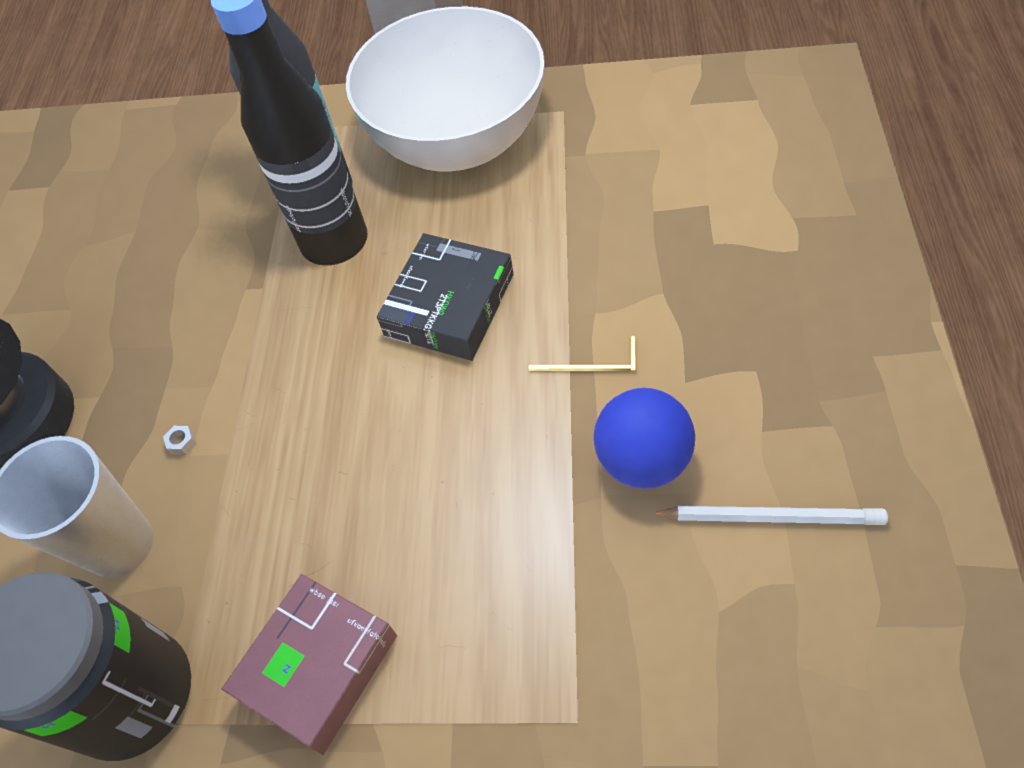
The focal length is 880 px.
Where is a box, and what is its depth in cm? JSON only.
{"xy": [446, 296], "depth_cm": 67.3}
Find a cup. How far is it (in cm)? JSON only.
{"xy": [57, 493], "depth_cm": 58.8}
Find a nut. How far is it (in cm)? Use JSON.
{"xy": [175, 436], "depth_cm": 66.0}
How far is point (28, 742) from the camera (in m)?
0.556
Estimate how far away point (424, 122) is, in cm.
81.2
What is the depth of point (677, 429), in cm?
55.9
